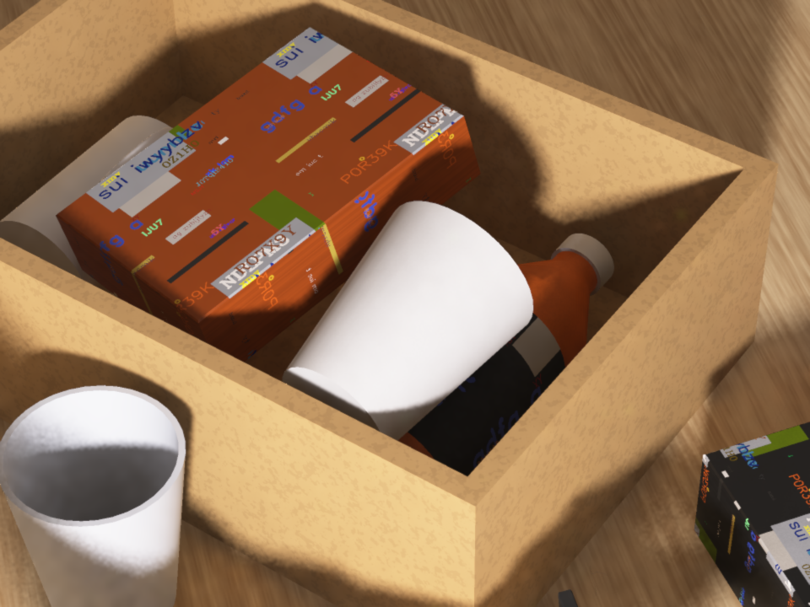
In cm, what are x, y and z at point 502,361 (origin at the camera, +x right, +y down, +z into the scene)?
(4.6, 2.7, 105.0)

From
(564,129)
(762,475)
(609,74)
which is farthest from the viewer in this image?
(609,74)

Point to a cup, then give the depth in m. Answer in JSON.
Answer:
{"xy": [97, 479], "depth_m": 1.026}

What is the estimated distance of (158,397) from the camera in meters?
1.013

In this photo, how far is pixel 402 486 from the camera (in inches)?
36.91

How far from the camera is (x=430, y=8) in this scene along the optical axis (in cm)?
135.6

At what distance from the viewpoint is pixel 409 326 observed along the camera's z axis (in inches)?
38.27

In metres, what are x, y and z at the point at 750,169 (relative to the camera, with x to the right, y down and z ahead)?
(0.164, -0.064, 1.063)

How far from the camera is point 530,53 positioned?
1323mm

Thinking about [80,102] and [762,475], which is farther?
[80,102]

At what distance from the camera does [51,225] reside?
1114 millimetres

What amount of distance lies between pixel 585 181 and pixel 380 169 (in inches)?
5.27

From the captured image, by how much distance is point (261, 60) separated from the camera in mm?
1233

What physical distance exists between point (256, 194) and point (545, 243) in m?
0.191

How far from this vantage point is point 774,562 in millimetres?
975

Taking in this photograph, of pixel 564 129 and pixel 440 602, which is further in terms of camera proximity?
pixel 564 129

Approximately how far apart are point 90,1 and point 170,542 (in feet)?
1.109

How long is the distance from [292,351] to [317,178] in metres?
0.122
